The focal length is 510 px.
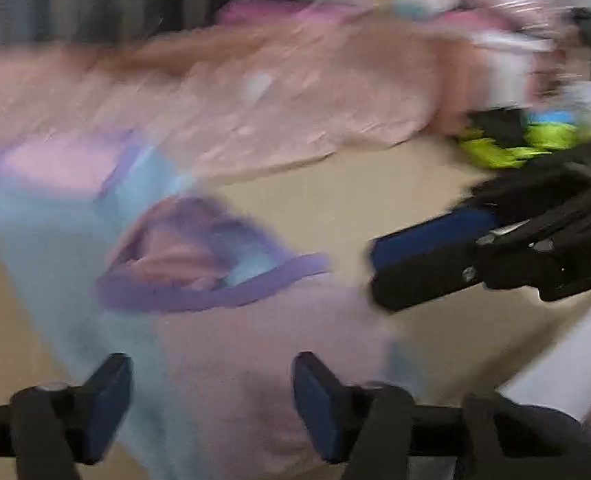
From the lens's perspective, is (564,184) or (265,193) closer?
(564,184)

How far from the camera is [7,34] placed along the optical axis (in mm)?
756

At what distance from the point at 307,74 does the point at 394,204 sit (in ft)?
1.303

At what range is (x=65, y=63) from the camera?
780mm

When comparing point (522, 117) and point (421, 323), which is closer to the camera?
point (421, 323)

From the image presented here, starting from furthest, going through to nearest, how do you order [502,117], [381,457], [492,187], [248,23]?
[248,23] > [502,117] > [492,187] > [381,457]

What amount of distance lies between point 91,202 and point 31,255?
73 millimetres

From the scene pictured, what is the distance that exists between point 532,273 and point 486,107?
1.709 feet

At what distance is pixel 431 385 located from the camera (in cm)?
24.2

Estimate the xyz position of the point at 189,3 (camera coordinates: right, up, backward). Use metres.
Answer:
(-0.198, 0.472, -0.928)

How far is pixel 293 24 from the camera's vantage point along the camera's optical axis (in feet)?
2.492

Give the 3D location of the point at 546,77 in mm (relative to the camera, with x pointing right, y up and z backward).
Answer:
(458, 283, -809)

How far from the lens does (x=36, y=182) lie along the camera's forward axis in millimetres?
364

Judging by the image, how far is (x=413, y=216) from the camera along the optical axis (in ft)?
1.374

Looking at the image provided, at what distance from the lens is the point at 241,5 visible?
36.69 inches

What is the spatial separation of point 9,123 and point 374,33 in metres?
0.498

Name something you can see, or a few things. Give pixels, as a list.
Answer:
- small blue-and-pink garment (214, 312)

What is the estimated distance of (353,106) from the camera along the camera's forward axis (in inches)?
27.02
